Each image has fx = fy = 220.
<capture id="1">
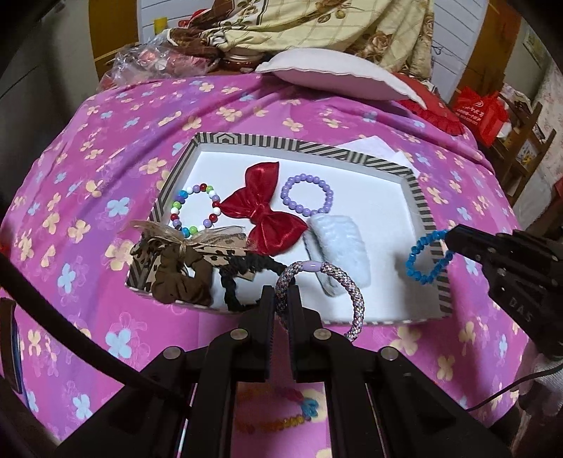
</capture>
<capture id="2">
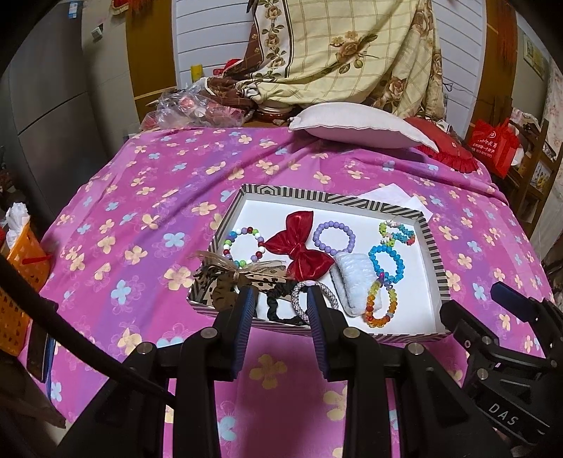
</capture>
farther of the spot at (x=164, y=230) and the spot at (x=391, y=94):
The spot at (x=391, y=94)
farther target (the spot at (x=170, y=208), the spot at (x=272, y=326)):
The spot at (x=170, y=208)
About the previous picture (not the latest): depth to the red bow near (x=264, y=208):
9 in
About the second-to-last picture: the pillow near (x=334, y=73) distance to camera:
14 in
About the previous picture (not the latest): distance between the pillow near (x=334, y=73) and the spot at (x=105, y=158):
19 in
